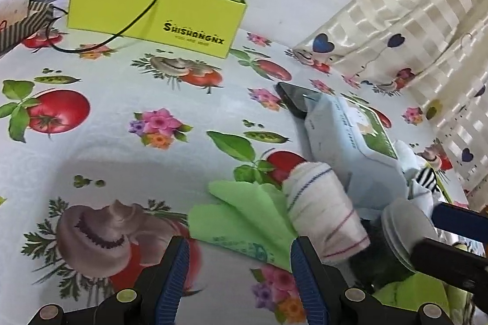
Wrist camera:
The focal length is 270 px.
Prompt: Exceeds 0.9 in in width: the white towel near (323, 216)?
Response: yes

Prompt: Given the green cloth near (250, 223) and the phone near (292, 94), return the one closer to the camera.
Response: The green cloth, it seems.

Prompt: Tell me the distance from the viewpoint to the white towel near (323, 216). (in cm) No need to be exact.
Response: Looks like 18 cm.

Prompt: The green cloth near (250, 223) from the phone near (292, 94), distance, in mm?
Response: Just about 238 mm.

